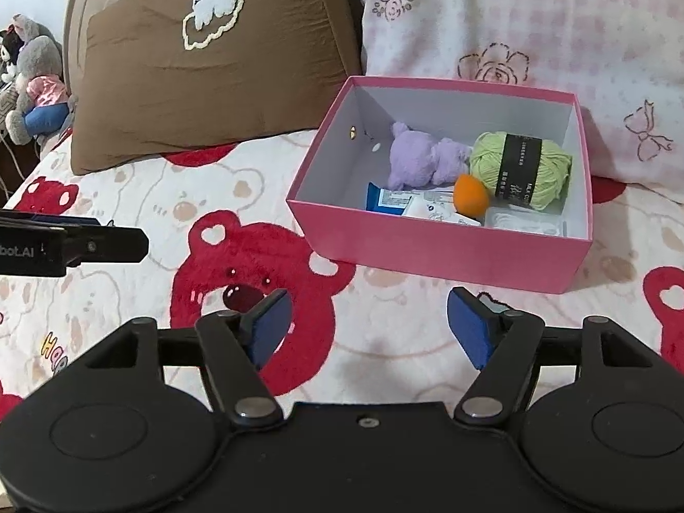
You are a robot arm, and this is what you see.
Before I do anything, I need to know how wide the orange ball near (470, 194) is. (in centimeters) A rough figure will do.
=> Close to 4 centimeters.
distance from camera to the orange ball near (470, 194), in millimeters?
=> Around 410 millimeters.
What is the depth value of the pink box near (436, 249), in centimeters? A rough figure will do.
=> About 36 centimeters.
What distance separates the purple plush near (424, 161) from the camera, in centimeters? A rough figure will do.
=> Around 46 centimeters.
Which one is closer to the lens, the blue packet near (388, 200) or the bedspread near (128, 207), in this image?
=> The blue packet.
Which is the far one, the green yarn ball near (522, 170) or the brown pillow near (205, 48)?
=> The brown pillow is further.
